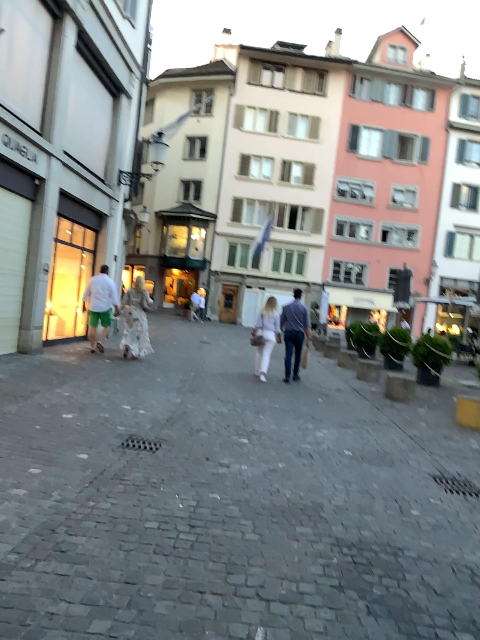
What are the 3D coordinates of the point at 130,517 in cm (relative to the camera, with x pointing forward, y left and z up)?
(323, 66, -124)

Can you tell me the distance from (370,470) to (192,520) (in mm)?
2234

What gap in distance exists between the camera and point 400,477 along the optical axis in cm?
486

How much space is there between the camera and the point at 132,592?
243 centimetres

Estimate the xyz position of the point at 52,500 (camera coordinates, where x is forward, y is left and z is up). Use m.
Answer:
(3.39, 1.19, -1.19)

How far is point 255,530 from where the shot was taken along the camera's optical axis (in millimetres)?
3229

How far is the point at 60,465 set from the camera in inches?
160

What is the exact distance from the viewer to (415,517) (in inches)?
152

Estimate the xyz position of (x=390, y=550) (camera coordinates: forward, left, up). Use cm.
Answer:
(320, -91, -143)

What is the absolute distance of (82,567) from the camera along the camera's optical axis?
260 cm

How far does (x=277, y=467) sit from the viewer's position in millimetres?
4594

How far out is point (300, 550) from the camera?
119 inches

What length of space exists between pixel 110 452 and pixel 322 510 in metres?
1.87

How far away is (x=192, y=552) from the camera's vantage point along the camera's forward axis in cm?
285
